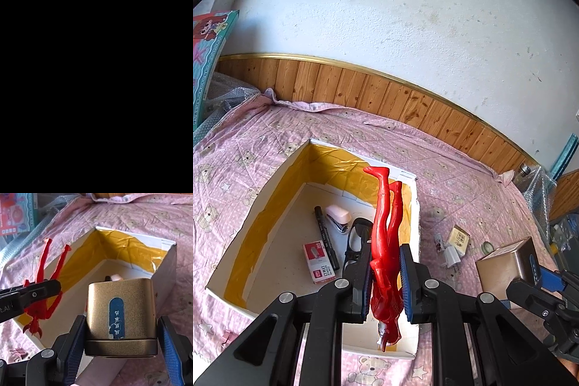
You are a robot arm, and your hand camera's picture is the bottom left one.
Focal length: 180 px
the gold metal tin at 120,310 grasp width	4.4cm
